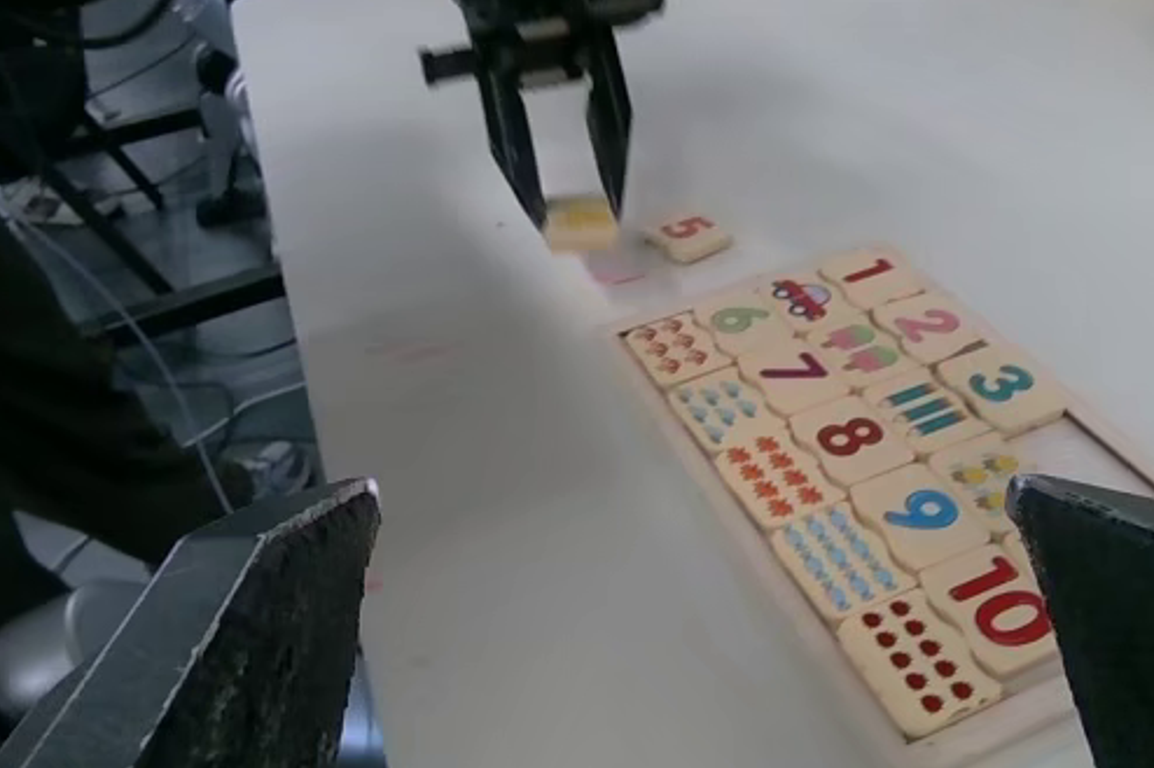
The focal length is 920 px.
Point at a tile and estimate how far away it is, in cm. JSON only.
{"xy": [905, 503], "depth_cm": 27.0}
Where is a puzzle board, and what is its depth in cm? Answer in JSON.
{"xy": [853, 421], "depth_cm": 29.8}
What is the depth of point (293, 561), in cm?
8.0
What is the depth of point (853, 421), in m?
0.298
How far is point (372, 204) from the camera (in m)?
0.451
